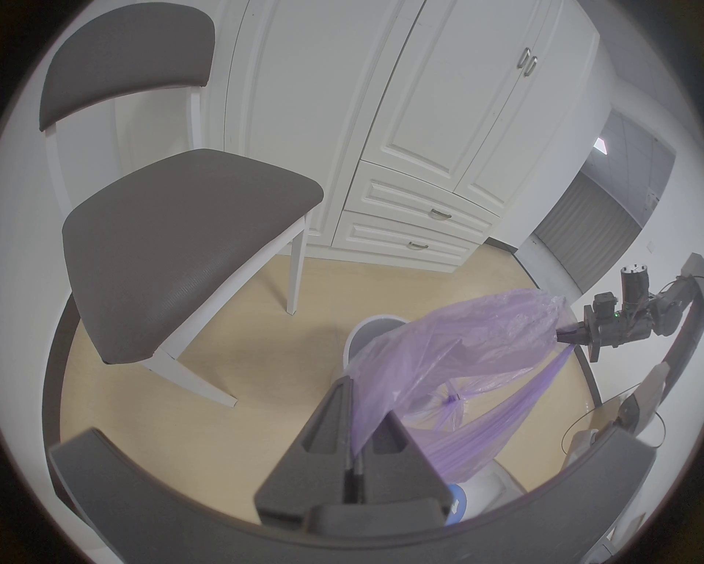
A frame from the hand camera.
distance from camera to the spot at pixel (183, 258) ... 13.9 centimetres
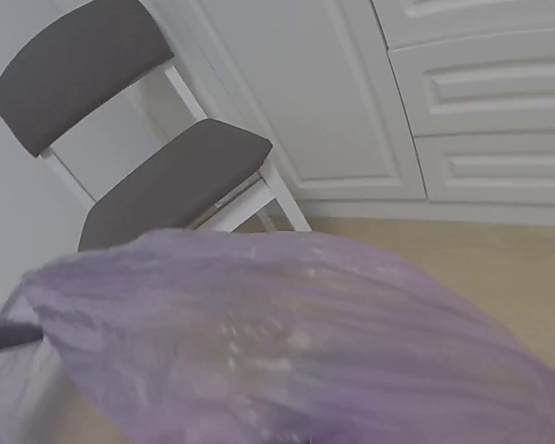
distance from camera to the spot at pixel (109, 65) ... 65.0 centimetres
